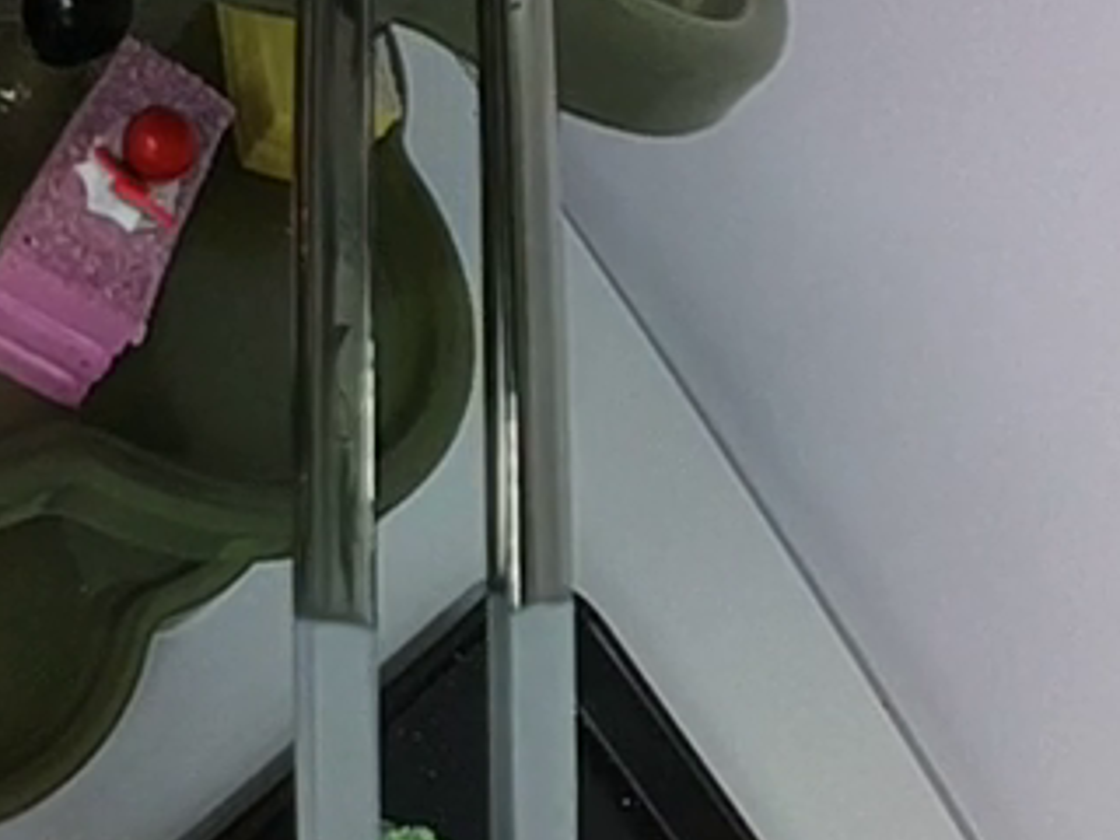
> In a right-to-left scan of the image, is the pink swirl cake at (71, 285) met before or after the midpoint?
after
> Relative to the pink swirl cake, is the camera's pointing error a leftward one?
no
